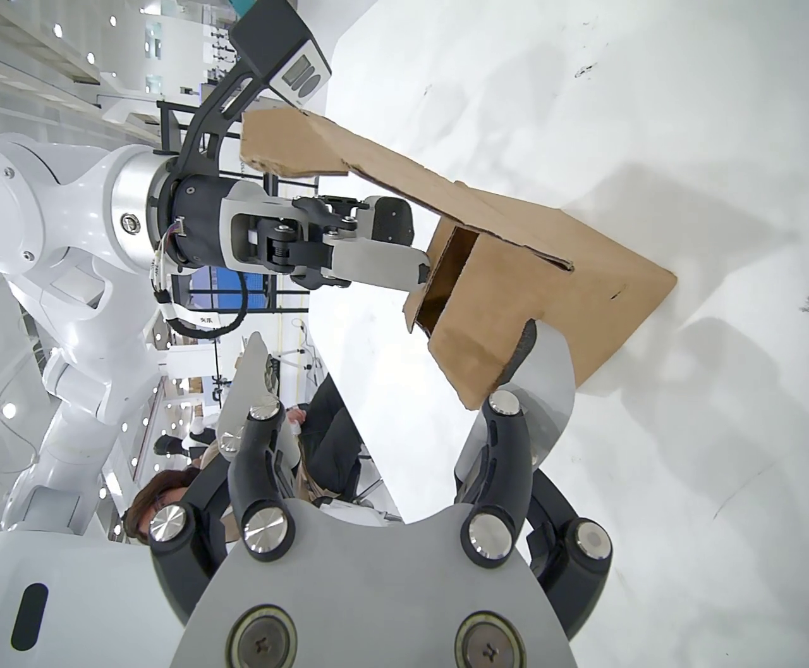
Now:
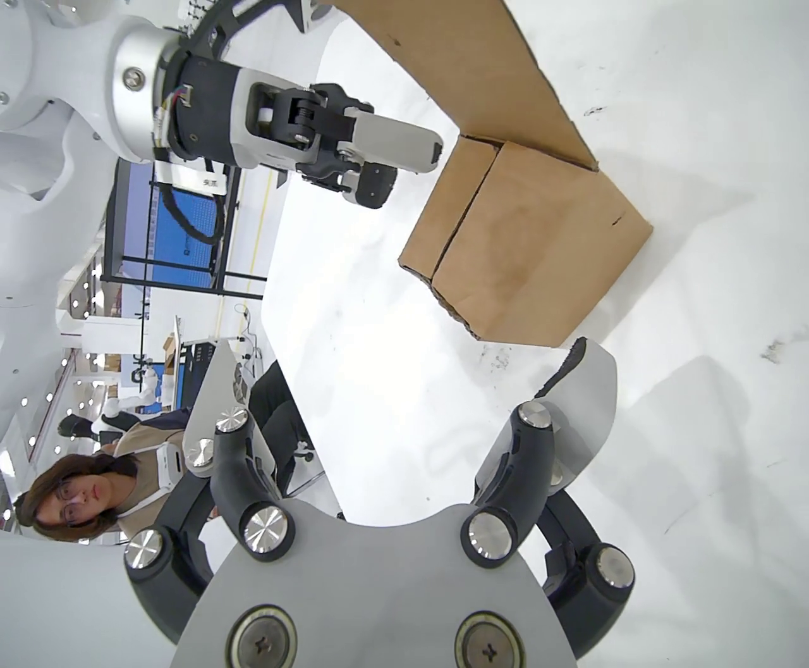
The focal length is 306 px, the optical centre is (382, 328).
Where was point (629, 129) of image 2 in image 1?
[621, 82]
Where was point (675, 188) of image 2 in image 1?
[679, 135]
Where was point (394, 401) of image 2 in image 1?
[430, 398]
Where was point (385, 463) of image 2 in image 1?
[428, 459]
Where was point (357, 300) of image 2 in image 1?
[386, 303]
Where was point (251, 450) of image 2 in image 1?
on the gripper
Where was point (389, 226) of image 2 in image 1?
hidden
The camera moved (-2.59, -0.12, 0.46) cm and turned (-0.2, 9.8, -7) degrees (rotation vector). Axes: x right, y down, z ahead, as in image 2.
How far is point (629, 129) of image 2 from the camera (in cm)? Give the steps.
Same point in image 1: (621, 82)
Lens distortion: too large to triangulate
Depth by eye ≈ 15.2 cm
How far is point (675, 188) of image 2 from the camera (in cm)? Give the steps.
Same point in image 1: (679, 135)
Lens distortion: too large to triangulate
Depth by eye ≈ 13.5 cm
